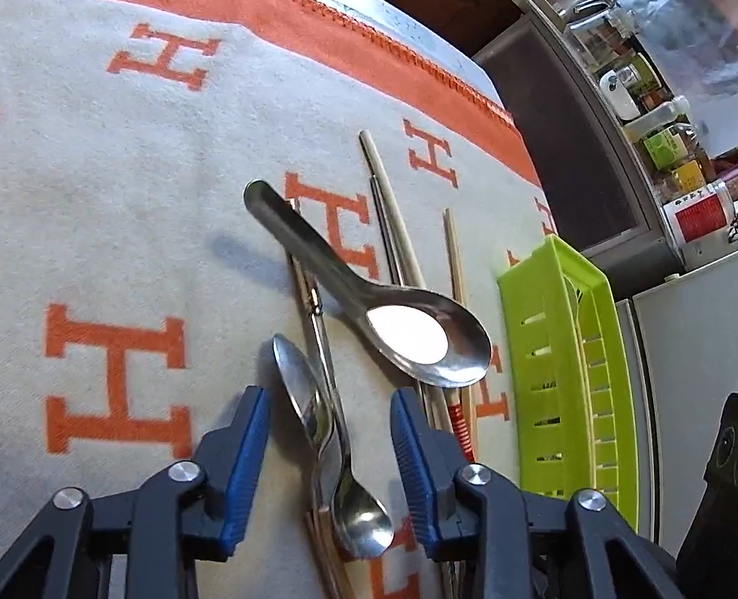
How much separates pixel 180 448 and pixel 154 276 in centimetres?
5.6

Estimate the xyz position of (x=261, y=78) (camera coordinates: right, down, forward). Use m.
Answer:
(-0.052, -0.113, 0.175)

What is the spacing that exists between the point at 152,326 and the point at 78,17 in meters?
0.162

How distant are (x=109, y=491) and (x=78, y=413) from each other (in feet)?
0.080

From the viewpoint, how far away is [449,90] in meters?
0.319

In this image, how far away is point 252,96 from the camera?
16.7 centimetres

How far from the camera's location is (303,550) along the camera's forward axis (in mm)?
115

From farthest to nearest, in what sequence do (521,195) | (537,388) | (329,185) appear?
(521,195), (537,388), (329,185)

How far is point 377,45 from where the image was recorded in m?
0.267

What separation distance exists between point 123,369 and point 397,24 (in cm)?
38.8

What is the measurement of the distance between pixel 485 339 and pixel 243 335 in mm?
106

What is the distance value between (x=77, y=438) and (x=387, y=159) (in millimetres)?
200

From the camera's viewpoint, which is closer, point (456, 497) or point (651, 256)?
point (456, 497)

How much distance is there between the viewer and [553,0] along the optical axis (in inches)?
29.13

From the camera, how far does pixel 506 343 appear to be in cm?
23.3

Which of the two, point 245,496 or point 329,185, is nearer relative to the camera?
point 245,496

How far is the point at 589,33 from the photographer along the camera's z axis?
2.352ft

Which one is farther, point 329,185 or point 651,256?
point 651,256

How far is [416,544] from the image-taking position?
0.477 ft

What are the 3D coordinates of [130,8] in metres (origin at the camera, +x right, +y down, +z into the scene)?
(-0.118, -0.153, 0.135)

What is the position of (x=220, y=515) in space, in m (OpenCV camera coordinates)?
(-0.029, 0.044, 0.068)

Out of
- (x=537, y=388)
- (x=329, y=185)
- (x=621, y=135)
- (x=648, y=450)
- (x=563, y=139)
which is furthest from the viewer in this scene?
(x=563, y=139)

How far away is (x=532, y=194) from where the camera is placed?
0.354 m
